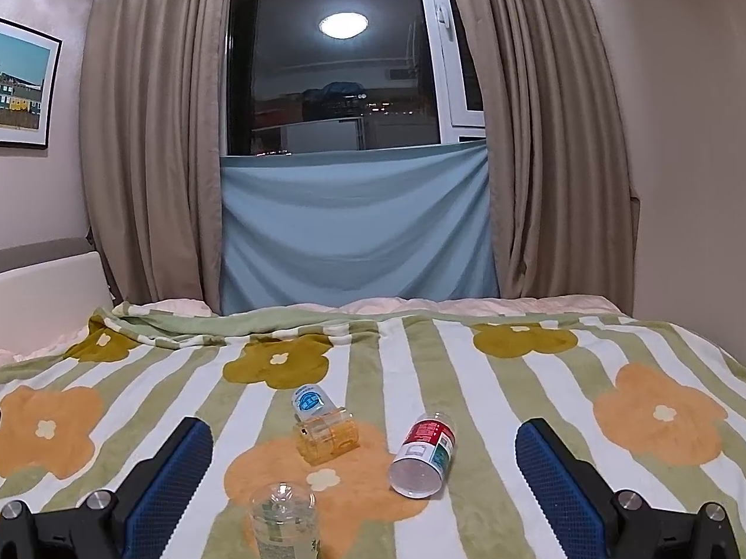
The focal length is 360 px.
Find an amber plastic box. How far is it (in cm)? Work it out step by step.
Pixel: (329, 436)
Edges: (297, 447), (357, 426)
Span in pixels = √((357 - 297)² + (447 - 426)²) = 64 px
Actual span ≈ 9.2 cm
Depth = focal length × actual span / span in pixels = 360 × 9.2 / 64 = 51.7 cm
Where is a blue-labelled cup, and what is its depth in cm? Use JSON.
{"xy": [311, 401], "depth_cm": 54.8}
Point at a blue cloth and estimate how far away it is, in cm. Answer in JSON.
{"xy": [355, 224], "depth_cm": 131.4}
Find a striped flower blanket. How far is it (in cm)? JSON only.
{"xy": [538, 383], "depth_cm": 59.1}
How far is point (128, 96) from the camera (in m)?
0.982
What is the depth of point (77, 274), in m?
0.980
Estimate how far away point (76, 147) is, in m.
1.028
